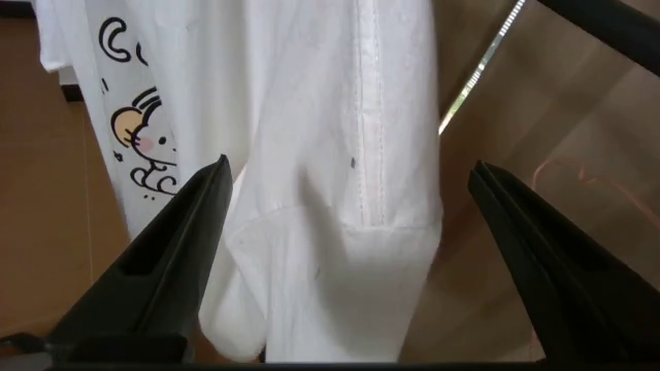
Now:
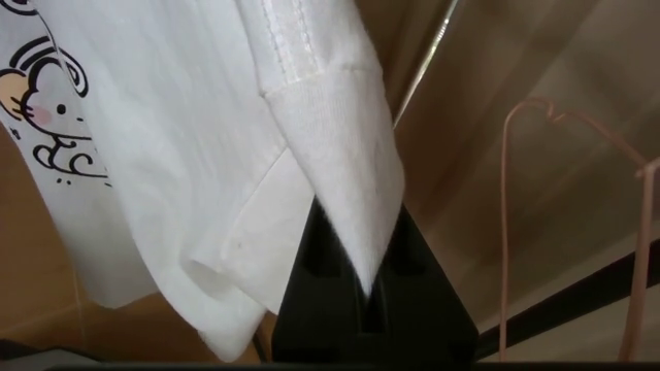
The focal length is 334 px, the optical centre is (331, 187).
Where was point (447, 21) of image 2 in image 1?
[482, 67]
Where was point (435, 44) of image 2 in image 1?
[468, 89]
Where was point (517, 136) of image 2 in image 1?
[540, 182]
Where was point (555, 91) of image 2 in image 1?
[580, 145]
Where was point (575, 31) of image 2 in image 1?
[604, 94]
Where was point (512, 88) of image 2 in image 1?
[538, 137]
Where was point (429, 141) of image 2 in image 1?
[452, 176]
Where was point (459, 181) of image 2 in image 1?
[479, 218]
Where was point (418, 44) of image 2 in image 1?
[450, 86]
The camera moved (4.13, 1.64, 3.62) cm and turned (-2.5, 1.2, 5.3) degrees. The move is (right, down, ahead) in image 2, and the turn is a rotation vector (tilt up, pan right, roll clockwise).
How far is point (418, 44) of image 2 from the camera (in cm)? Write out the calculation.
In image 1: (450, 86)
Lens distortion: small
With the camera's turn undone = (450, 86) rotated by (2.5, -1.2, -5.3) degrees = (433, 60)
Disparity in y = 60 - 44 = 16 px
Pixels from centre = 60 - 187 = -127 px
Depth = (focal length × move down - pixels from centre × move ahead) / disparity = (334 × 1.64 - (-127) × 3.62) / 16 = (547.76 - (-459.74)) / 16 = 1007.5 / 16 = 63.0 cm
